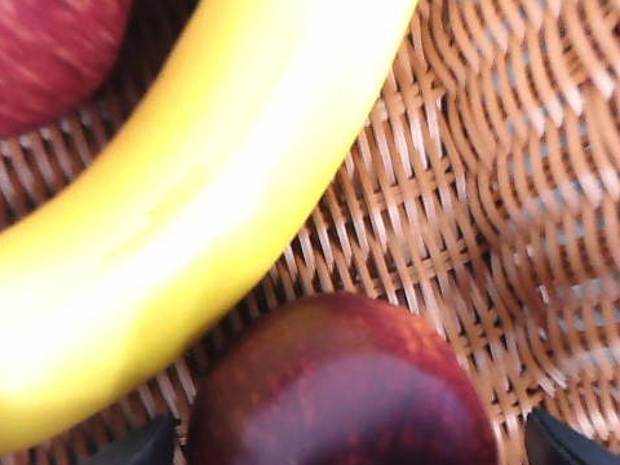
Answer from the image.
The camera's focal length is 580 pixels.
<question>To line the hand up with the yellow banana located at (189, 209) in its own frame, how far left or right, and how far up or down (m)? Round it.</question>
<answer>Left by 0.03 m and up by 0.05 m</answer>
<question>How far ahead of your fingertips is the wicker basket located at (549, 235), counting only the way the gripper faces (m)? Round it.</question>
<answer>0.04 m</answer>
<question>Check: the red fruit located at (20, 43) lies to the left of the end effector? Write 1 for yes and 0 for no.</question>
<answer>1</answer>
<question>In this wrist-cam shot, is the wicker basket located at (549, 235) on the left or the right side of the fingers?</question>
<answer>Right</answer>
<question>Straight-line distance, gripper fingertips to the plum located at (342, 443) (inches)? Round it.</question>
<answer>1 in</answer>
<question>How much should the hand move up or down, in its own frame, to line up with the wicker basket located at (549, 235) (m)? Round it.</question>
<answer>Up by 0.03 m</answer>
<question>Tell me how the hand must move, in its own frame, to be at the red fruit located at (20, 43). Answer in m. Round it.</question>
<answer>Left by 0.06 m, up by 0.07 m and forward by 0.01 m</answer>
